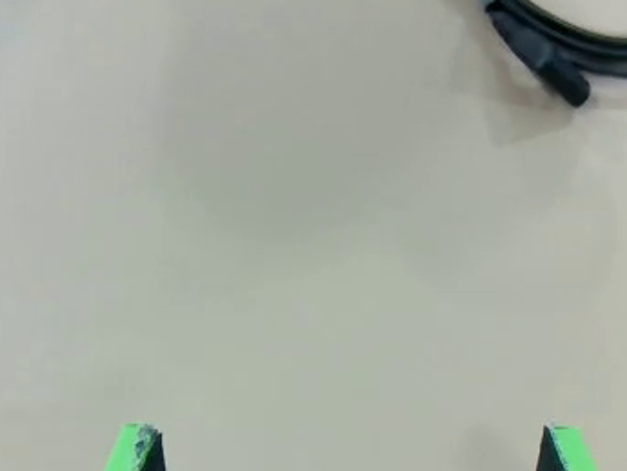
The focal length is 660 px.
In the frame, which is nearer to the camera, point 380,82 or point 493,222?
point 493,222

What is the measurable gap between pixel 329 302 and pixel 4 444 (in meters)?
0.19

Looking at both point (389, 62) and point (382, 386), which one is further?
point (389, 62)

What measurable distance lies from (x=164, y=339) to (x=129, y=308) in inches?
0.98

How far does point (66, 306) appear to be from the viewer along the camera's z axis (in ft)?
1.08

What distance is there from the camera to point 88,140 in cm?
34.8

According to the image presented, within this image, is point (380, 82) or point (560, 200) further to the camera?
point (380, 82)

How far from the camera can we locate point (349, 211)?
320 millimetres

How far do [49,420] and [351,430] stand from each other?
159 millimetres

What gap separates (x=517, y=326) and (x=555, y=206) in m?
0.06

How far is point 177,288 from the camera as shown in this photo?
32.3 centimetres

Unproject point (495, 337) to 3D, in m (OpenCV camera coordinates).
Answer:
(0.086, 0.047, 0.300)

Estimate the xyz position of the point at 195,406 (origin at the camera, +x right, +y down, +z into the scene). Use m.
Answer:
(-0.058, 0.082, 0.310)

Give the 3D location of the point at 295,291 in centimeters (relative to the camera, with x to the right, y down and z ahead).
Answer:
(-0.9, 2.7, 31.6)

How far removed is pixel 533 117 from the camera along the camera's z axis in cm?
31.9

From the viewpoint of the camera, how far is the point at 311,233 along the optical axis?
1.051 ft

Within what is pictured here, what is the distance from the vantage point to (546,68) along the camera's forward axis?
0.950 feet

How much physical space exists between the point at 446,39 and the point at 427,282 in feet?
0.43

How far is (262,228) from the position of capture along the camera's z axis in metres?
0.32

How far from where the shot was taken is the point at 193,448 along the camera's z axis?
306 mm

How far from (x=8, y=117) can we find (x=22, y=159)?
0.103ft
